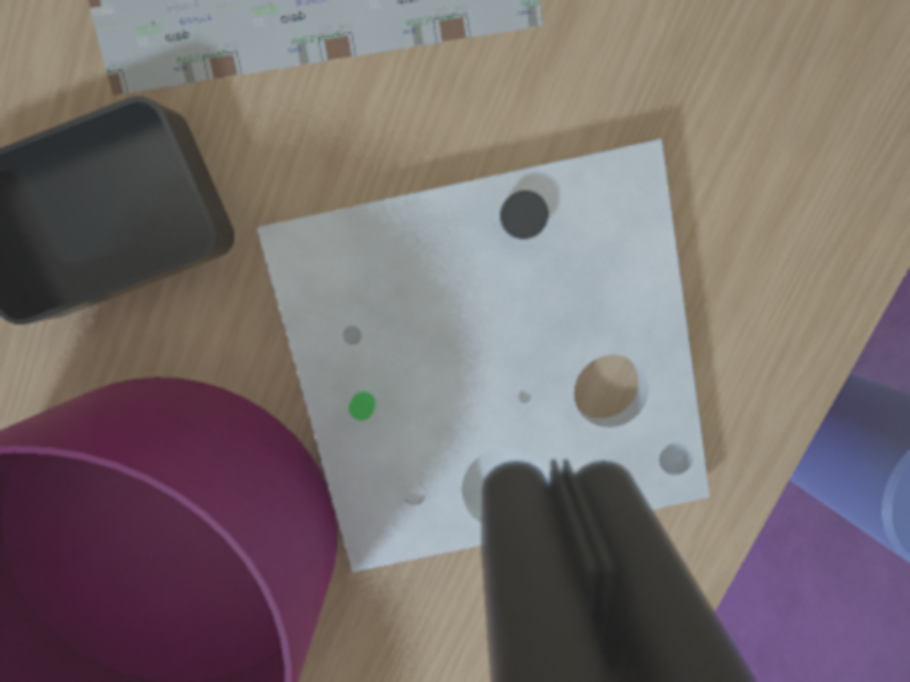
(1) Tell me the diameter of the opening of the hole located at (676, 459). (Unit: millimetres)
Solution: 19
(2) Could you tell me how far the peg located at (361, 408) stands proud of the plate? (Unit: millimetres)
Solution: 10
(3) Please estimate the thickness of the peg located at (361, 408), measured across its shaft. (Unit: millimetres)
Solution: 13
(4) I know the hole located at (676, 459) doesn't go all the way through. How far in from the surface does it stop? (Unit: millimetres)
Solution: 10
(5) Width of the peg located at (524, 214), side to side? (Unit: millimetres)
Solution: 23
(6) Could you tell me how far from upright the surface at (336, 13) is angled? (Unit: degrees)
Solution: 90
